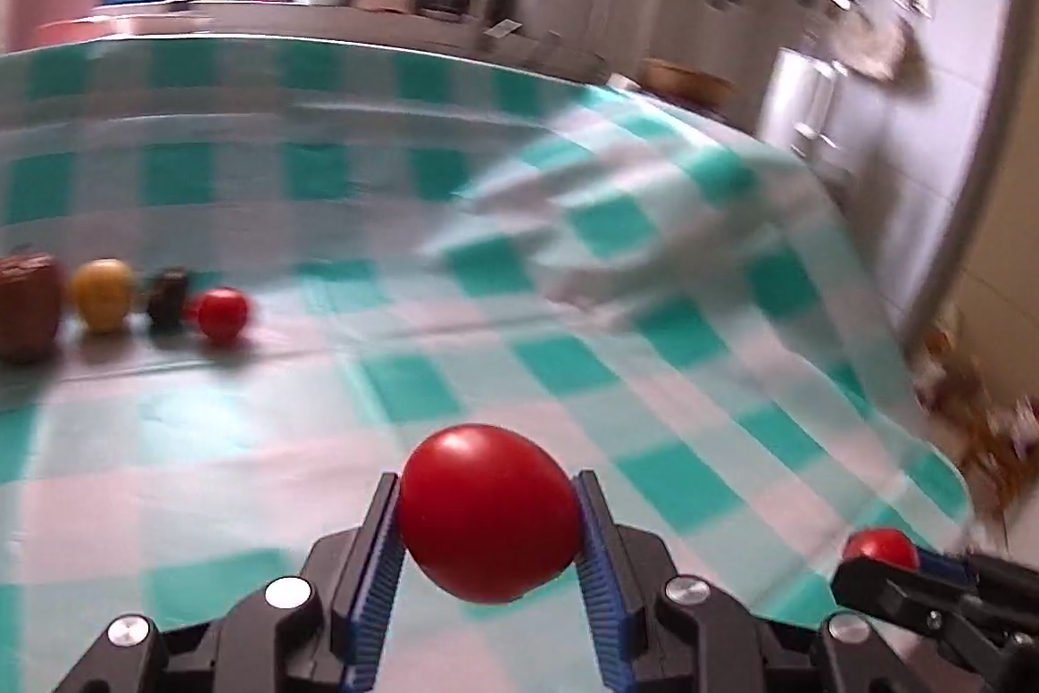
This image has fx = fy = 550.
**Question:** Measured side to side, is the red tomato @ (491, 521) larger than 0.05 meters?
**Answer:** No

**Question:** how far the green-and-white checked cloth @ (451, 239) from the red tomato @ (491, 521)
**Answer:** The distance from the green-and-white checked cloth @ (451, 239) to the red tomato @ (491, 521) is 0.357 meters.

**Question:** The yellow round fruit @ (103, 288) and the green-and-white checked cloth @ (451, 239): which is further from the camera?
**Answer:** Of the two, the yellow round fruit @ (103, 288) and the green-and-white checked cloth @ (451, 239), the farther is the green-and-white checked cloth.

